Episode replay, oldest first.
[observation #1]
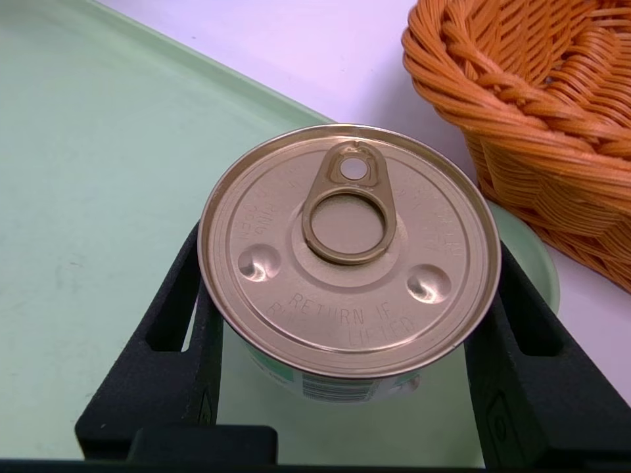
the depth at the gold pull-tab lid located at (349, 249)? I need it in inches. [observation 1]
3.7
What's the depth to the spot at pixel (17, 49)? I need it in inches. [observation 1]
9.7
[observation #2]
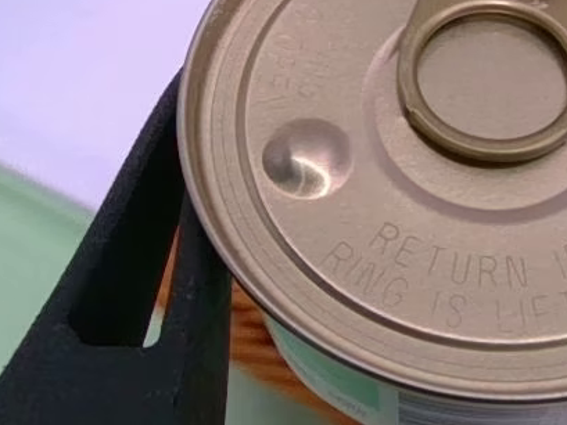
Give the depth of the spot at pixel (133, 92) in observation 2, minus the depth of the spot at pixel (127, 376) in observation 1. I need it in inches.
10.6
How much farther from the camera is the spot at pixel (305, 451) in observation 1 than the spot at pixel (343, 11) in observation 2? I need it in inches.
1.9
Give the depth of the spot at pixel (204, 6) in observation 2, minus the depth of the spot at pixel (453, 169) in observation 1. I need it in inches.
10.1
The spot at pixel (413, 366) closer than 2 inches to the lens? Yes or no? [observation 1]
no
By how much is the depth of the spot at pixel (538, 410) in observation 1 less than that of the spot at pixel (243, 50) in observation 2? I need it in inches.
1.1
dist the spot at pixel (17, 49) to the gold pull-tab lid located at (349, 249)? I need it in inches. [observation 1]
10.4
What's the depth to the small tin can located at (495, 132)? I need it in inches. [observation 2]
3.6
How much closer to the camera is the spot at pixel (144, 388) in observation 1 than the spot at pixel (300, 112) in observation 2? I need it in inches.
0.9
